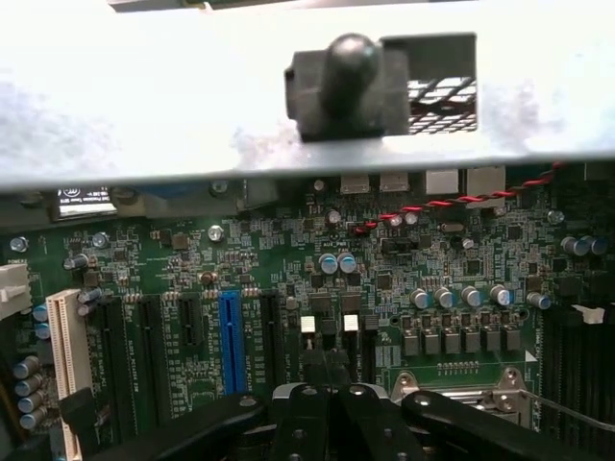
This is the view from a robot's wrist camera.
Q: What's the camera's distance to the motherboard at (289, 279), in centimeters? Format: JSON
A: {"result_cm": 19.2}
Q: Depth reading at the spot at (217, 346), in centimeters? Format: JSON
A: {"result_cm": 19.6}
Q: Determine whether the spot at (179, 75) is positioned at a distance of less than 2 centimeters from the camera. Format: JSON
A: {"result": false}
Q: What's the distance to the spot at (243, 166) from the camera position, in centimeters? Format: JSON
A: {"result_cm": 3.9}
